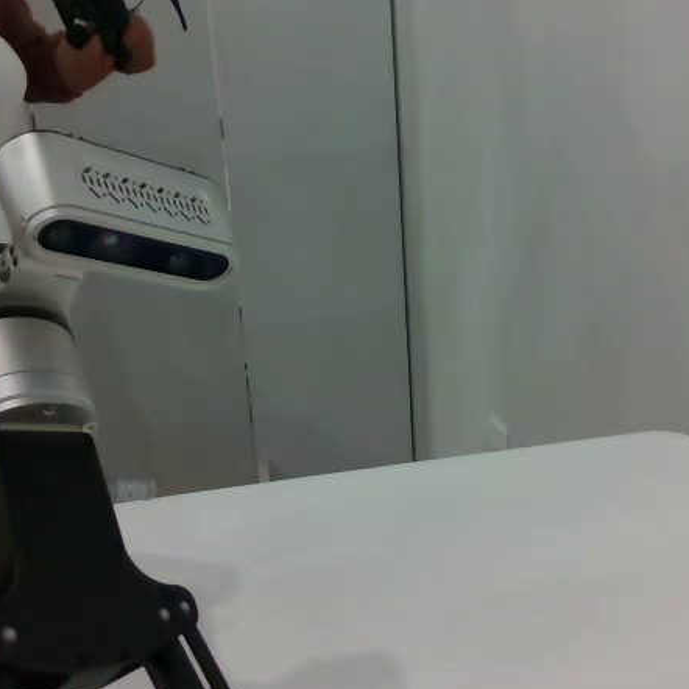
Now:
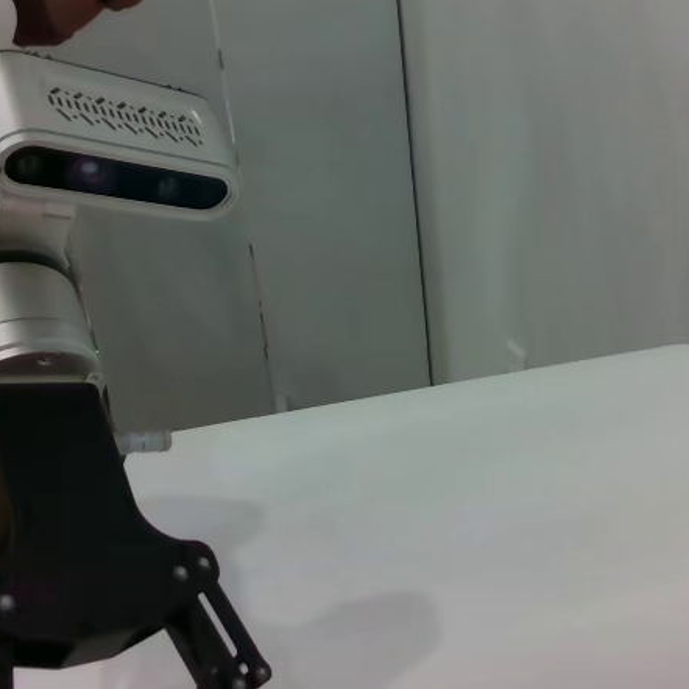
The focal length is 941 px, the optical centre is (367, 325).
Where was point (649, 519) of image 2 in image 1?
[621, 603]
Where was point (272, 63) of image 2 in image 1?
[272, 133]
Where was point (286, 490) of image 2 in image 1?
[267, 556]
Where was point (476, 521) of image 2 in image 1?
[453, 596]
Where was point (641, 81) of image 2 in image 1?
[628, 174]
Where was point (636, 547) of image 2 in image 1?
[608, 630]
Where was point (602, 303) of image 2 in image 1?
[584, 384]
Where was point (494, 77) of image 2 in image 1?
[488, 160]
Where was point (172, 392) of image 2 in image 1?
[153, 450]
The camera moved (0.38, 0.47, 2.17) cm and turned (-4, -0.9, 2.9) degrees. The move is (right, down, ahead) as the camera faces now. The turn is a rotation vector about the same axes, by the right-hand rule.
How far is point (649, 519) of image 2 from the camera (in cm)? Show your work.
Same point in image 1: (621, 603)
Lens distortion: small
Corrected for the turn = (621, 603) rotated by (4, 0.9, -2.9) degrees = (644, 521)
Parallax in x = 644 - 649 = -5 px, too small to triangulate
Depth ≈ 53.5 cm
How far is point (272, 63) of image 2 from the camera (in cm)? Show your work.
Same point in image 1: (272, 133)
Lens distortion: small
Corrected for the turn = (272, 133) rotated by (4, 0.9, -2.9) degrees = (274, 69)
Parallax in y = 69 - 63 = 6 px, too small to triangulate
Depth ≈ 181.4 cm
